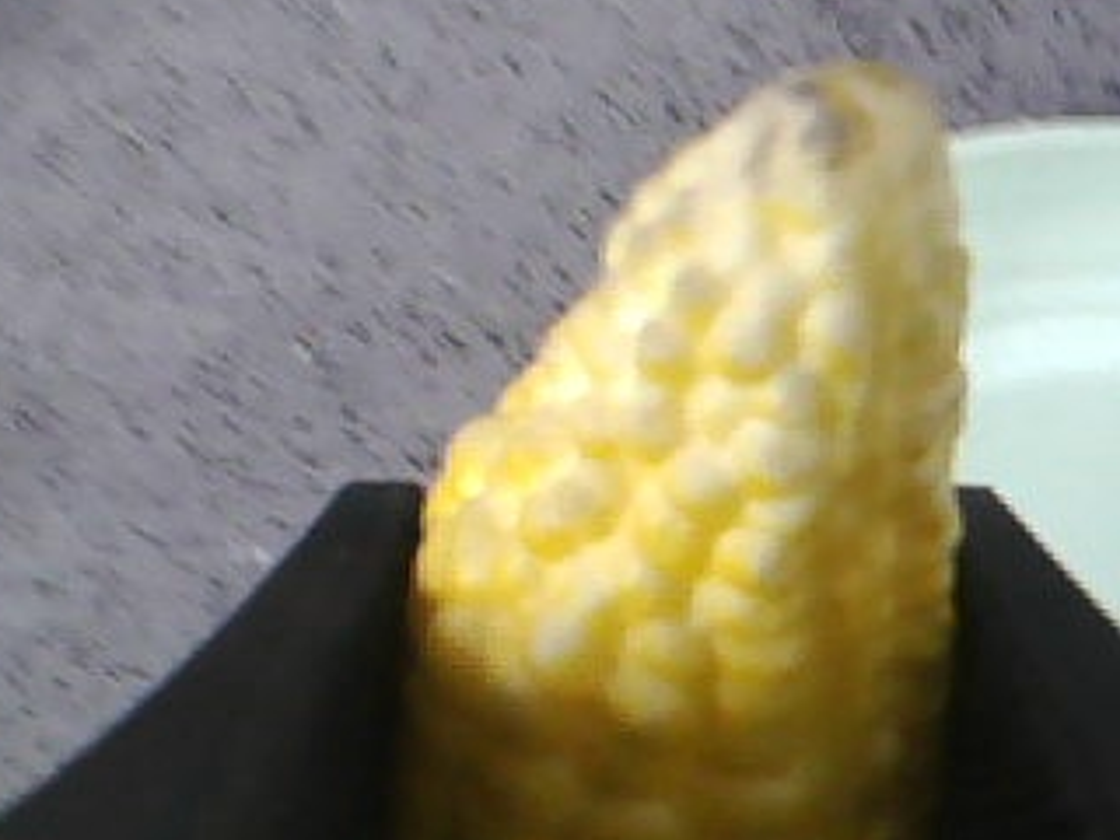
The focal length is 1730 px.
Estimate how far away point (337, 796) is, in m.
0.09
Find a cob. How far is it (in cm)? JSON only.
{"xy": [687, 582], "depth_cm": 9.4}
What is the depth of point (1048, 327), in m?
0.22
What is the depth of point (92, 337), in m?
0.32
